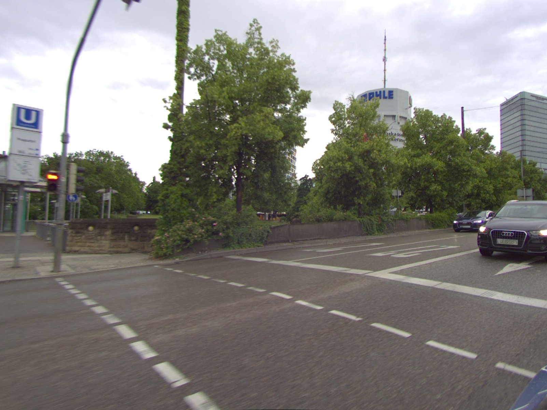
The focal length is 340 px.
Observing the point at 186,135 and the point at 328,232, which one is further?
the point at 328,232

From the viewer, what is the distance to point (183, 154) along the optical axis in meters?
13.6

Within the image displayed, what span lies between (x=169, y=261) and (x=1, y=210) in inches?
883

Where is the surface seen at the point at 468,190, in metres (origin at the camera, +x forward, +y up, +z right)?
(29.18, 1.21, 16.98)

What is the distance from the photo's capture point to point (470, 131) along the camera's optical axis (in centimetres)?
3443

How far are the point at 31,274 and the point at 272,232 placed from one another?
8.47 m

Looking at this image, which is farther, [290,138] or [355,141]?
[355,141]

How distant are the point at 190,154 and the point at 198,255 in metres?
3.98

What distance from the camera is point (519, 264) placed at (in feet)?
26.4

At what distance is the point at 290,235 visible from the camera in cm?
1526

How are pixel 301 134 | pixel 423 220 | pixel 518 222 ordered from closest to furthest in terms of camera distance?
1. pixel 518 222
2. pixel 301 134
3. pixel 423 220

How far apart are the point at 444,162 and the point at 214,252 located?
20286 mm

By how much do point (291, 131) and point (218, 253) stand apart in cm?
550

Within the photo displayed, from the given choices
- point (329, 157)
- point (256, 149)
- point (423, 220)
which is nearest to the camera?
point (256, 149)

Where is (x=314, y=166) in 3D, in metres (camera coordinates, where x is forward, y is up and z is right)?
(22.78, 2.49, 2.75)

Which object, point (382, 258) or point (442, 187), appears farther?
point (442, 187)

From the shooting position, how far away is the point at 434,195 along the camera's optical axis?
85.6 ft

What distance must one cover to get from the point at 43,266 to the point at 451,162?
26.8 meters

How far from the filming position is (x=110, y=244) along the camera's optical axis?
14.8 metres

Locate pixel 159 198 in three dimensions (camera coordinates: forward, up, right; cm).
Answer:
(1297, 24, -433)

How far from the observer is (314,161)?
22894 mm

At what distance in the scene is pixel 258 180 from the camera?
1658cm

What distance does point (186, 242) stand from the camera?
1218cm
